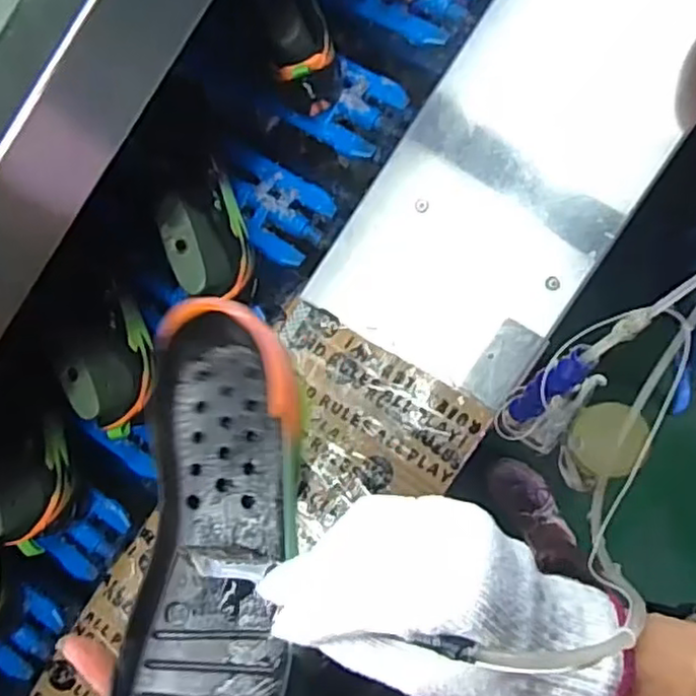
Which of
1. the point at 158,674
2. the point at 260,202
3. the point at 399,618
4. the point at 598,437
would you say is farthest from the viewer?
the point at 260,202

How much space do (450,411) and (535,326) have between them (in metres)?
0.12

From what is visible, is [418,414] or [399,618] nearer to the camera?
[399,618]

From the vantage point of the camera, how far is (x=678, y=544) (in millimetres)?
1334

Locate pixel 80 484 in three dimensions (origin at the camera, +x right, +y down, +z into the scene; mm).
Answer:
(-299, 153, 740)

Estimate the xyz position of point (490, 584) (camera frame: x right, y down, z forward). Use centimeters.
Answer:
(5.7, 9.5, 26.3)

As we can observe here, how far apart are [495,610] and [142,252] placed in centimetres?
61.0

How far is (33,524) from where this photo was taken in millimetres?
668

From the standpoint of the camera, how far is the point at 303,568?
305 mm

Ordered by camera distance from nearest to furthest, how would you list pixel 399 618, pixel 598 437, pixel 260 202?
1. pixel 399 618
2. pixel 598 437
3. pixel 260 202

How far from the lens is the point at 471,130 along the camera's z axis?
2.323 feet

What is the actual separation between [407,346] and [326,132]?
261 millimetres

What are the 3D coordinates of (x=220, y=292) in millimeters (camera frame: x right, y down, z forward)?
(-122, -51, 653)

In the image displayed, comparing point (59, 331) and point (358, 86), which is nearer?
point (59, 331)

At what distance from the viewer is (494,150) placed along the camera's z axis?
2.301 ft

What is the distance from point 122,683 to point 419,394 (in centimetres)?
40.9

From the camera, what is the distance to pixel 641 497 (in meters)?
1.31

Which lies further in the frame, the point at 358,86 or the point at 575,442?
the point at 358,86

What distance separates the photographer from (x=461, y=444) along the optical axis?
66.6 centimetres

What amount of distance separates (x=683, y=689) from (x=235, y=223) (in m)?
0.56

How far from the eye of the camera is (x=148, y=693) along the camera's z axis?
0.35 meters

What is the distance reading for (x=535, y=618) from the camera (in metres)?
0.28

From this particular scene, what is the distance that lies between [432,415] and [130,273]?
360 mm
